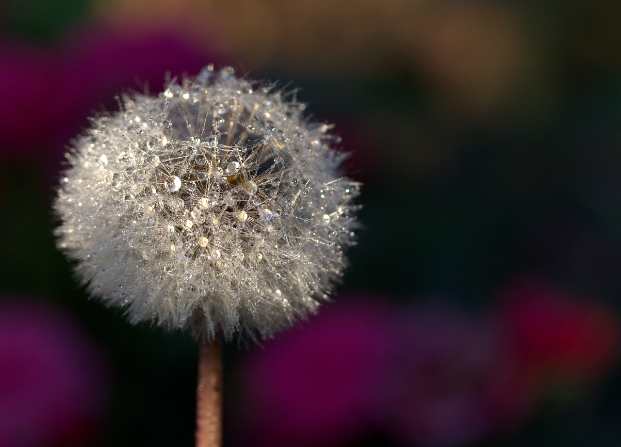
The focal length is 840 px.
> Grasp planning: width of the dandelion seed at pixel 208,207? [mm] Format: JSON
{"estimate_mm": 40}
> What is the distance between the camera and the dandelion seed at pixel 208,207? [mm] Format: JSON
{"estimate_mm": 108}
